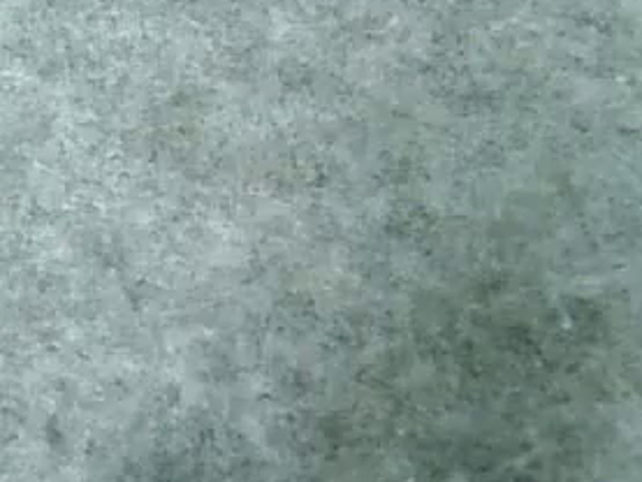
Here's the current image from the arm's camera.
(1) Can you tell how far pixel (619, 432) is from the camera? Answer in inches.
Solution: Pixel (619, 432) has a depth from the camera of 6.5 in.
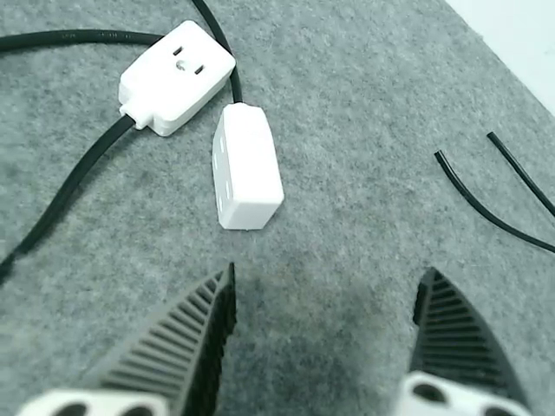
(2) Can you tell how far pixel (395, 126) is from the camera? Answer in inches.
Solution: Pixel (395, 126) has a depth from the camera of 10.2 in.
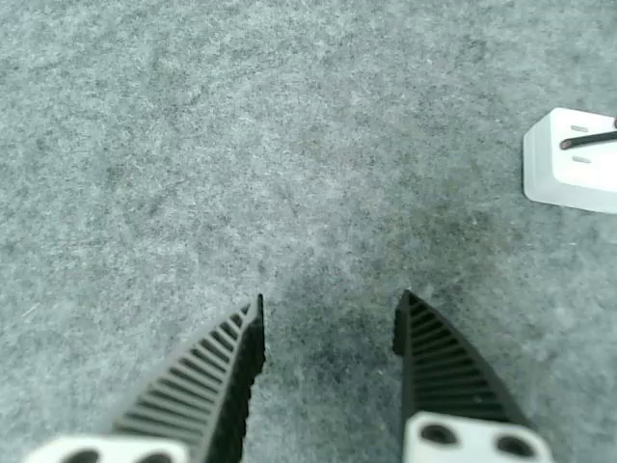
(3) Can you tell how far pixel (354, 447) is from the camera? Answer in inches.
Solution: Pixel (354, 447) has a depth from the camera of 5.6 in.
